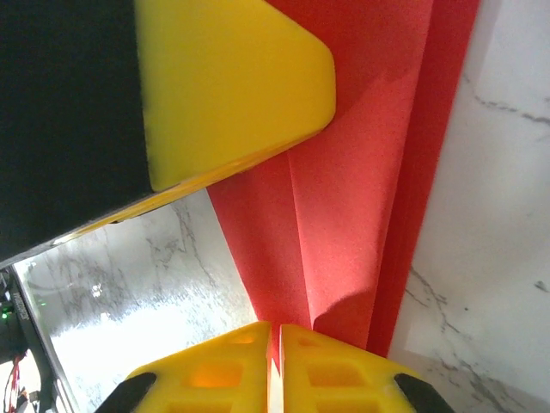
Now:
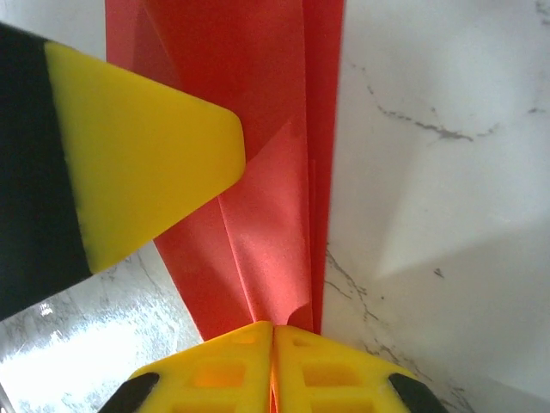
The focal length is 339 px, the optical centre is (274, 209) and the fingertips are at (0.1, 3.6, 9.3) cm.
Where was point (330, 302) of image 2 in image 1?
[402, 309]
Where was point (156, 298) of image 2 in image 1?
[210, 289]
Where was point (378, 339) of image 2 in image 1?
[457, 354]
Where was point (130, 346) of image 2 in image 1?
[180, 335]
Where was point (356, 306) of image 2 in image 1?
[433, 316]
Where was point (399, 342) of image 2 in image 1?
[483, 358]
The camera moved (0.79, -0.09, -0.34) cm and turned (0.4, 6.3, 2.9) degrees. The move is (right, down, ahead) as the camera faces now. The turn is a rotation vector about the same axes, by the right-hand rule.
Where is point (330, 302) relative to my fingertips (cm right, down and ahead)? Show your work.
Same point in image 1: (402, 309)
Lens distortion: small
With the camera's turn undone = (402, 309) rotated by (-0.4, -6.3, -2.9) degrees = (366, 303)
Parallax in x = 366 - 330 = 36 px
Pixels from centre = 366 - 274 = 92 px
Depth = (focal length · move right - pixels from centre · move ahead) / parallax = (339 · 0.79 - 92 · (-0.34)) / 36 = (267.81 - (-31.28)) / 36 = 299.09 / 36 = 8.3 cm
Right of the camera = (x - centre x) · depth / focal length = (330 - 274) · 8.3 / 339 = 1.4 cm
Down from the camera = (y - centre y) · depth / focal length = (302 - 209) · 8.3 / 339 = 2.3 cm
From the fingertips = (right, down, depth) - fingertips = (1.4, 2.3, 8.3) - (0.1, 3.6, 9.3) = (1.3, -1.3, -1.0) cm
Between the fingers? maybe
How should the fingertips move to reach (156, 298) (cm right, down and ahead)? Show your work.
Same point in image 1: (210, 289)
Lens distortion: small
With the camera's turn undone = (210, 289) rotated by (-0.4, -6.3, -2.9) degrees = (175, 298)
Parallax in x = 175 - 156 = 19 px
Pixels from centre = 175 - 274 = -99 px
Depth = (focal length · move right - pixels from centre · move ahead) / parallax = (339 · 0.79 - (-99) · (-0.34)) / 19 = (267.81 - 33.66) / 19 = 234.15 / 19 = 12.3 cm
Right of the camera = (x - centre x) · depth / focal length = (156 - 274) · 12.3 / 339 = -4.3 cm
Down from the camera = (y - centre y) · depth / focal length = (298 - 209) · 12.3 / 339 = 3.2 cm
From the fingertips = (right, down, depth) - fingertips = (-4.3, 3.2, 12.3) - (0.1, 3.6, 9.3) = (-4.4, -0.4, 3.0) cm
Between the fingers? no
